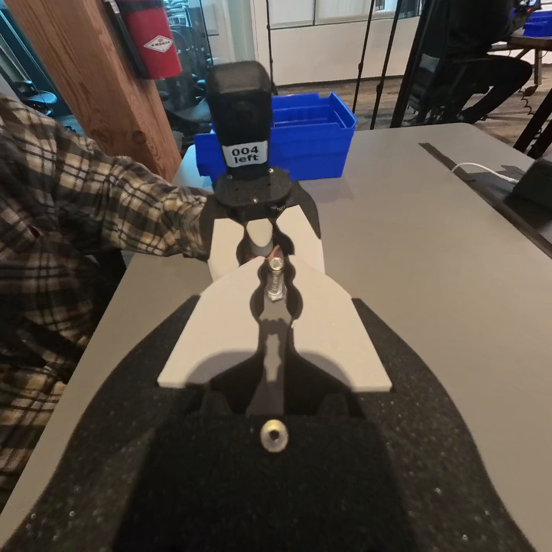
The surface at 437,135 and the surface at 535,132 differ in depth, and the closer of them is the surface at 437,135.
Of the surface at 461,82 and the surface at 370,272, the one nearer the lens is the surface at 370,272.
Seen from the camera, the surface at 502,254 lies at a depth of 31.5 cm.
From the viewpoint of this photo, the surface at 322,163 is 44.8 cm away.
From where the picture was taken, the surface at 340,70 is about 400.7 cm away.
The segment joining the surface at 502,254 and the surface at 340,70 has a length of 516.5 cm.
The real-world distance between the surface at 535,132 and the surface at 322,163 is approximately 254.8 cm.
